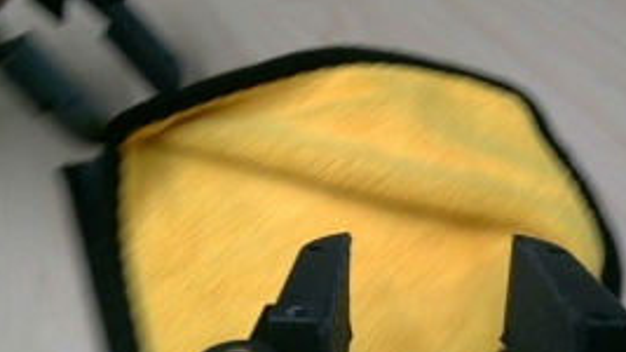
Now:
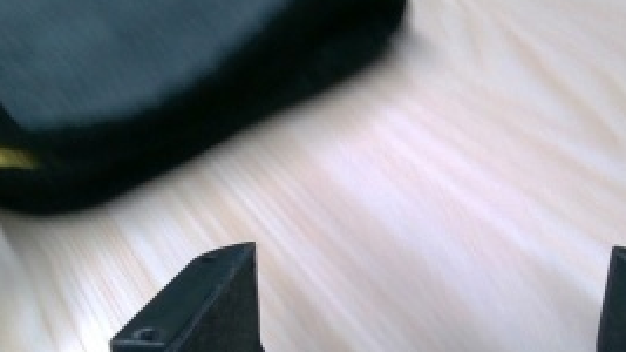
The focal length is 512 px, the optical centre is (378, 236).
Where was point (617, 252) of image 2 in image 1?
on the gripper
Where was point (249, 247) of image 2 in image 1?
on the gripper
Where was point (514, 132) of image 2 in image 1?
out of view
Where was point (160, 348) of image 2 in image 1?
on the gripper
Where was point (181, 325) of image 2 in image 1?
on the gripper
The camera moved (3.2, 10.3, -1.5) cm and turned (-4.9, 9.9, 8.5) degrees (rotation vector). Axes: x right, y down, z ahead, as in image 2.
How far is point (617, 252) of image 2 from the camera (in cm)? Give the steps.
In image 1: it moves with the camera, so can't triangulate
Depth: about 9.2 cm
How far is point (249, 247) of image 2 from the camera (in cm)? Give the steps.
In image 1: it moves with the camera, so can't triangulate
Depth: about 9.2 cm
